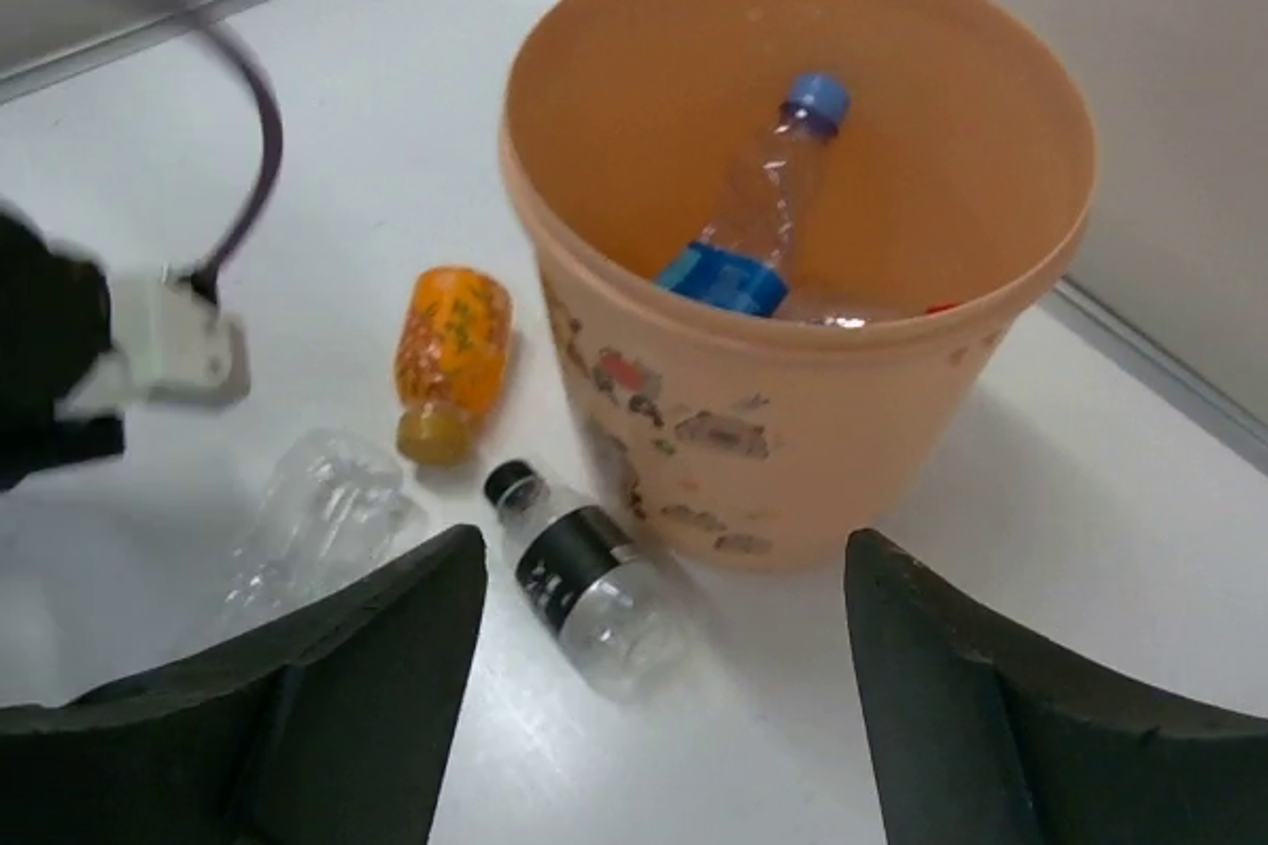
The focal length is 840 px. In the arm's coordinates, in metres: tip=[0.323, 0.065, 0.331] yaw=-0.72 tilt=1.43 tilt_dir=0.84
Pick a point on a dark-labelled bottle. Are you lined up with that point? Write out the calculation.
Dark-labelled bottle: at (574, 576)
Going straight down, the gripper lands at: (639, 812)
Gap right in the image ≈ -0.037 m
Gap up in the image ≈ 0.102 m
Image right, in the arm's axes = (cos(yaw), sin(yaw)) = (cos(-0.72), sin(-0.72)) = (0.752, -0.659)
Image up, in the arm's axes = (-sin(yaw), cos(yaw)) = (0.659, 0.752)
Move = gap right × image right + gap up × image up = -0.037 × (0.752, -0.659) + 0.102 × (0.659, 0.752) = (0.039, 0.101) m
Target = tip + move = (0.323, 0.065) + (0.039, 0.101) = (0.362, 0.166) m
Distance to move = √(0.039² + 0.101²) = 0.108 m
Lined up (within 0.02 m)? 0.108 ≥ 0.02, so no
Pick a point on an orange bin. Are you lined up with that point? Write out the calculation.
Orange bin: at (846, 470)
Going straight down, the gripper lands at: (639, 812)
Gap right in the image ≈ 0.083 m
Gap up in the image ≈ 0.119 m
Image right, in the arm's axes = (cos(yaw), sin(yaw)) = (cos(-0.72), sin(-0.72)) = (0.752, -0.659)
Image up, in the arm's axes = (-sin(yaw), cos(yaw)) = (0.659, 0.752)
Move = gap right × image right + gap up × image up = 0.083 × (0.752, -0.659) + 0.119 × (0.659, 0.752) = (0.141, 0.035) m
Target = tip + move = (0.323, 0.065) + (0.141, 0.035) = (0.464, 0.100) m
Distance to move = √(0.141² + 0.035²) = 0.145 m
Lined up (within 0.02 m)? 0.145 ≥ 0.02, so no
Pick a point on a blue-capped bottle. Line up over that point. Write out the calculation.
Blue-capped bottle: at (750, 215)
Going straight down, the gripper lands at: (639, 812)
Gap right in the image ≈ 0.045 m
Gap up in the image ≈ 0.267 m
Image right, in the arm's axes = (cos(yaw), sin(yaw)) = (cos(-0.72), sin(-0.72)) = (0.752, -0.659)
Image up, in the arm's axes = (-sin(yaw), cos(yaw)) = (0.659, 0.752)
Move = gap right × image right + gap up × image up = 0.045 × (0.752, -0.659) + 0.267 × (0.659, 0.752) = (0.210, 0.171) m
Target = tip + move = (0.323, 0.065) + (0.210, 0.171) = (0.533, 0.236) m
Distance to move = √(0.210² + 0.171²) = 0.271 m
Already lined up (within 0.02 m)? 0.271 ≥ 0.02, so no
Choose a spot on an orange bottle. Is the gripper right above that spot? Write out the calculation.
Orange bottle: at (453, 351)
Going straight down, the gripper lands at: (639, 812)
Gap right in the image ≈ -0.120 m
Gap up in the image ≈ 0.241 m
Image right, in the arm's axes = (cos(yaw), sin(yaw)) = (cos(-0.72), sin(-0.72)) = (0.752, -0.659)
Image up, in the arm's axes = (-sin(yaw), cos(yaw)) = (0.659, 0.752)
Move = gap right × image right + gap up × image up = -0.120 × (0.752, -0.659) + 0.241 × (0.659, 0.752) = (0.069, 0.260) m
Target = tip + move = (0.323, 0.065) + (0.069, 0.260) = (0.392, 0.325) m
Distance to move = √(0.069² + 0.260²) = 0.269 m
Lined up (within 0.02 m)? 0.269 ≥ 0.02, so no
